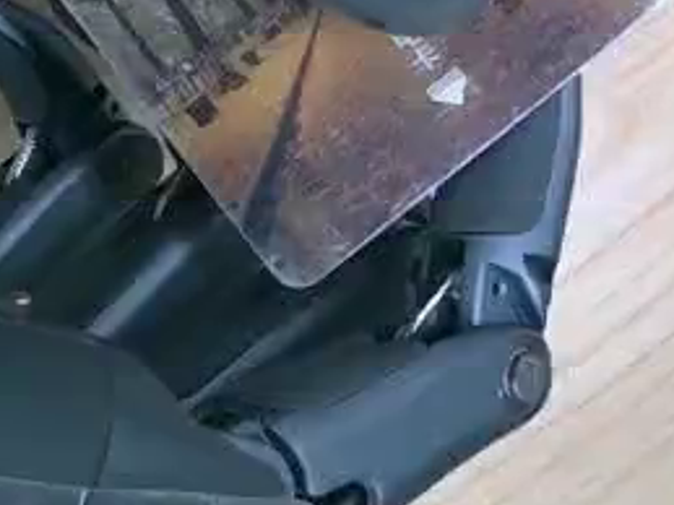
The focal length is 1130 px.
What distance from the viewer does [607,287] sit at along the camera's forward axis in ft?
0.715

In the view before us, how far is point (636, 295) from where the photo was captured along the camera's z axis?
220mm

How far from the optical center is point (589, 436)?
0.225 m

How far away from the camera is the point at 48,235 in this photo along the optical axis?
14.1cm
